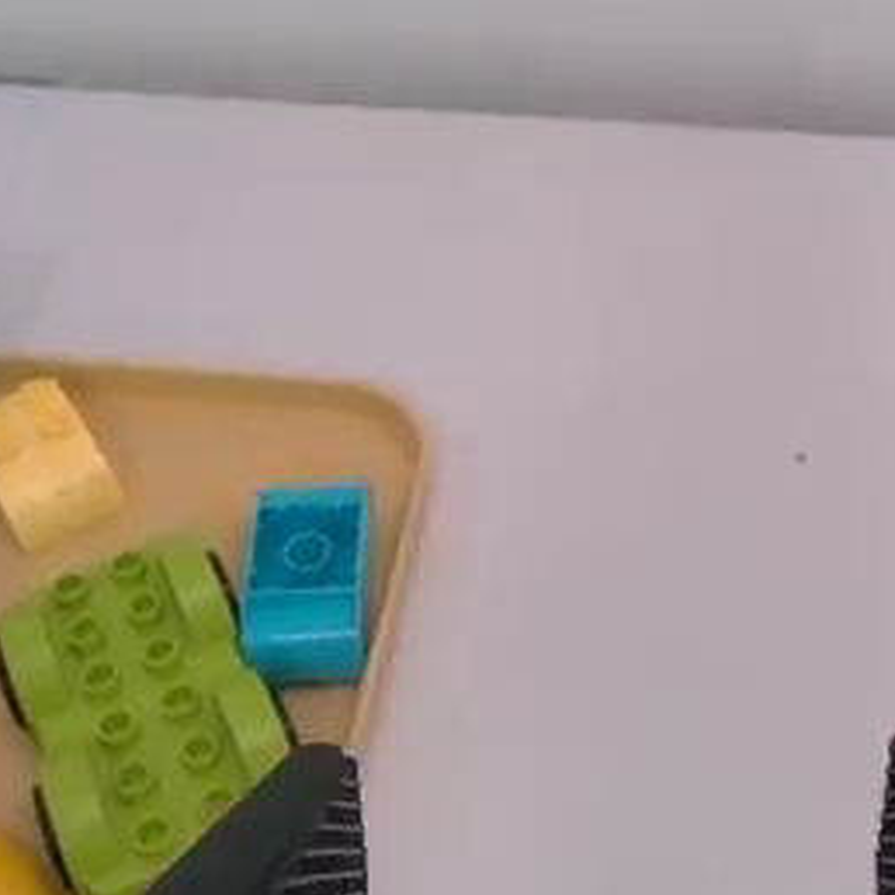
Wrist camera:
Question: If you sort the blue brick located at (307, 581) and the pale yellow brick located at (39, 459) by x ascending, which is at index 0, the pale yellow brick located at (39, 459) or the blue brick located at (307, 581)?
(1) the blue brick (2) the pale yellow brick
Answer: (2) the pale yellow brick

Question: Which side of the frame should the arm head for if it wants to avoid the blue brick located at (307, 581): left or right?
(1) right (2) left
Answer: (1) right

